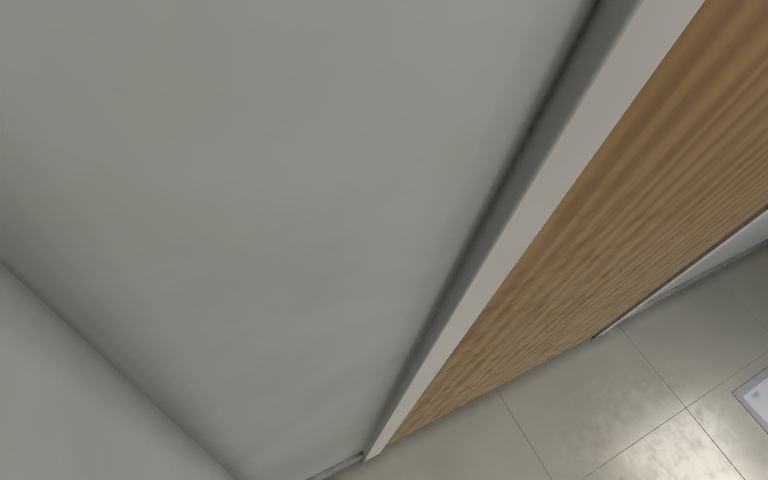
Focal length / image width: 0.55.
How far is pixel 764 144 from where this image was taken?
56.1 centimetres

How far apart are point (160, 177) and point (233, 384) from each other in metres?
0.276

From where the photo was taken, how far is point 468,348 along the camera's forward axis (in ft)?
2.361

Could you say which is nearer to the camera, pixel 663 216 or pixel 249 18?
pixel 249 18

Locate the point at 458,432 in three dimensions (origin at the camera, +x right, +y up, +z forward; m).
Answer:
(0.237, -0.611, 1.374)

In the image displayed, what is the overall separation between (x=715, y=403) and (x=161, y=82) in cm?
199.5

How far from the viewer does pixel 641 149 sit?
0.378m

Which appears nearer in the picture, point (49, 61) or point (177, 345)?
point (49, 61)

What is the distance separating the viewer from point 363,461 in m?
1.281

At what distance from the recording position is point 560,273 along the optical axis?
0.602 metres

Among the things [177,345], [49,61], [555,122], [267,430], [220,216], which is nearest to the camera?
[49,61]

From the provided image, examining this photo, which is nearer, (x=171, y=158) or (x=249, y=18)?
(x=249, y=18)

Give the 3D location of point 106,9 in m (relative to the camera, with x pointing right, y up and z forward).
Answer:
(-0.082, 0.068, 0.128)

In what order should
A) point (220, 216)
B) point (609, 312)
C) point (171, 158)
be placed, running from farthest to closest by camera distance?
point (609, 312) > point (220, 216) > point (171, 158)

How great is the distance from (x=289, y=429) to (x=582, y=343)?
4.338 feet

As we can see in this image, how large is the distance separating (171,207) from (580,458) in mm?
1556

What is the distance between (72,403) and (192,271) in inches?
3.21

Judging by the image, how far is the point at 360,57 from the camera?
18.3cm

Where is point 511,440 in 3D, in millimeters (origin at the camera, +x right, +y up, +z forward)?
(407, -641, 1382)

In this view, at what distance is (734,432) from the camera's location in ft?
4.920

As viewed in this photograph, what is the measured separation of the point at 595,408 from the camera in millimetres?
1481

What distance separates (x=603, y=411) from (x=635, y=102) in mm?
1475

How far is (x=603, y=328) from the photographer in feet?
5.154
